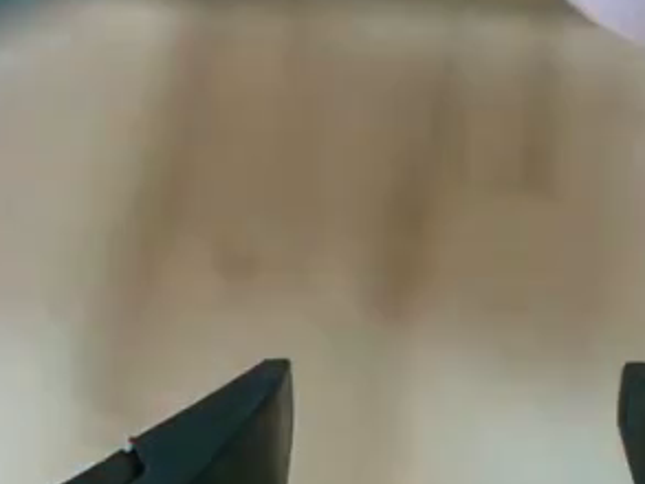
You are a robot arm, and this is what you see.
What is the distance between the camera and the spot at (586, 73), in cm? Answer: 31.6 cm
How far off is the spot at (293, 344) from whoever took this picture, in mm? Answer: 288 mm
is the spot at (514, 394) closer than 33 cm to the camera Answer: yes
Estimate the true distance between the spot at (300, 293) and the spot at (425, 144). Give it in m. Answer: 0.087 m
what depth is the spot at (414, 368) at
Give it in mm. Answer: 275 mm
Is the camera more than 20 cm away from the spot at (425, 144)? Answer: yes
